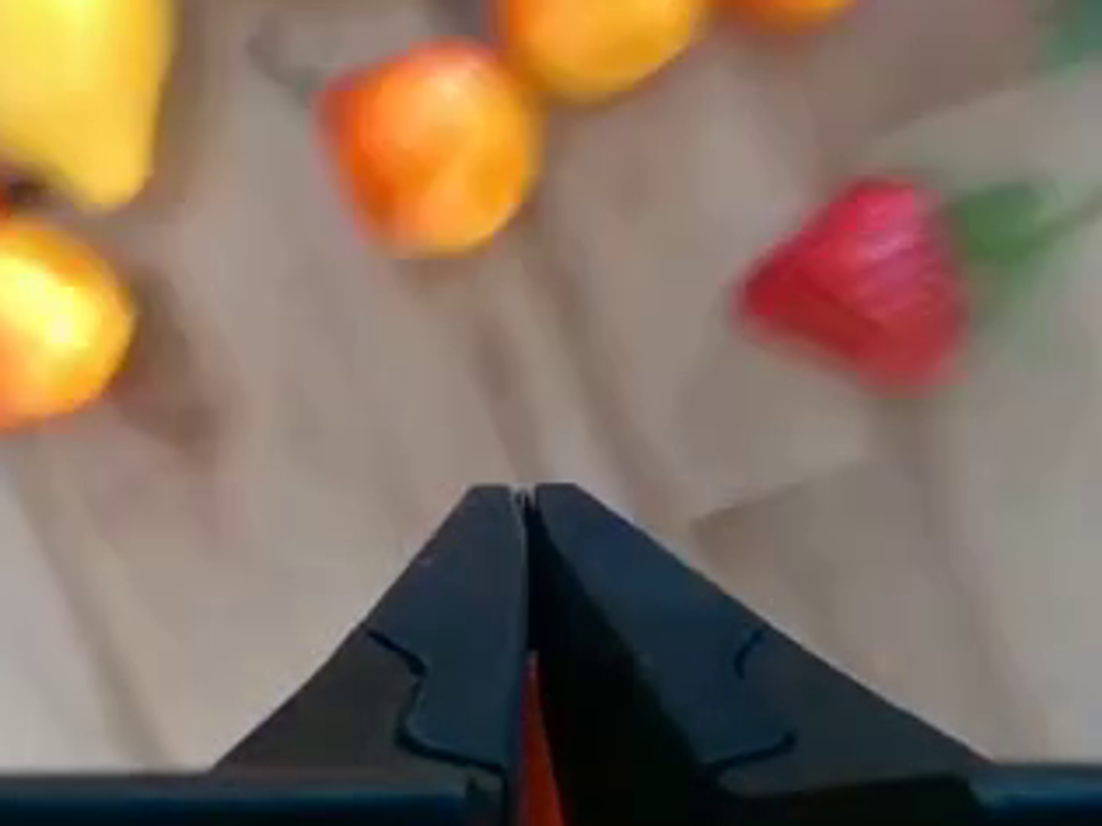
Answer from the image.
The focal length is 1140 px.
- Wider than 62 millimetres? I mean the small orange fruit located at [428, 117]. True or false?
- false
